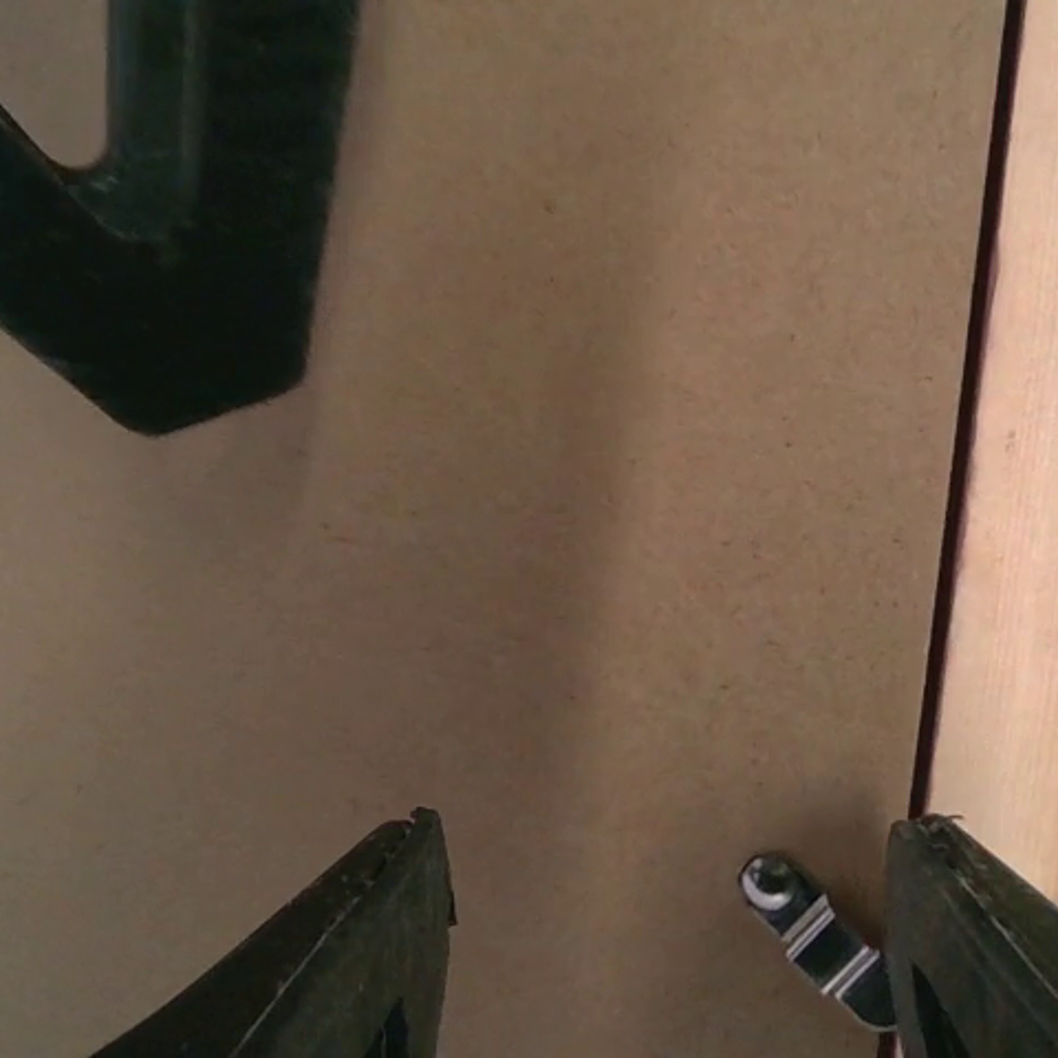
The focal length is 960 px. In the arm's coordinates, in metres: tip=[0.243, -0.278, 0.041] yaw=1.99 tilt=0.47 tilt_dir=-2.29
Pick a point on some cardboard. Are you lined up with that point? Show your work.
Cardboard: at (514, 589)
Going straight down, the gripper lands at: (702, 805)
Error right in the picture: about -0.024 m
Error up in the picture: about 0.026 m
Picture right, in the arm's axes = (cos(yaw), sin(yaw)) = (cos(1.99), sin(1.99)) = (-0.407, 0.913)
Picture up, in the arm's axes = (-sin(yaw), cos(yaw)) = (-0.913, -0.407)
Move = error right * picture right + error up * picture up = -0.024 * (-0.407, 0.913) + 0.026 * (-0.913, -0.407) = (-0.014, -0.032) m
New position = tip + move = (0.243, -0.278) + (-0.014, -0.032) = (0.229, -0.310) m
Distance to move = sqrt((-0.014)^2 + (-0.032)^2) = 0.035 m
Lined up (within 0.02 m)? 0.035 >= 0.02, so no
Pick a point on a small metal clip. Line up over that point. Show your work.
Small metal clip: at (845, 968)
Going straight down, the gripper lands at: (702, 805)
Error right in the picture: about 0.017 m
Error up in the picture: about -0.015 m
Picture right, in the arm's axes = (cos(yaw), sin(yaw)) = (cos(1.99), sin(1.99)) = (-0.407, 0.913)
Picture up, in the arm's axes = (-sin(yaw), cos(yaw)) = (-0.913, -0.407)
Move = error right * picture right + error up * picture up = 0.017 * (-0.407, 0.913) + (-0.015) * (-0.913, -0.407) = (0.007, 0.022) m
New position = tip + move = (0.243, -0.278) + (0.007, 0.022) = (0.250, -0.256) m
Distance to move = sqrt(0.007^2 + 0.022^2) = 0.023 m
Lined up before the move (within 0.02 m)? 0.023 >= 0.02, so no
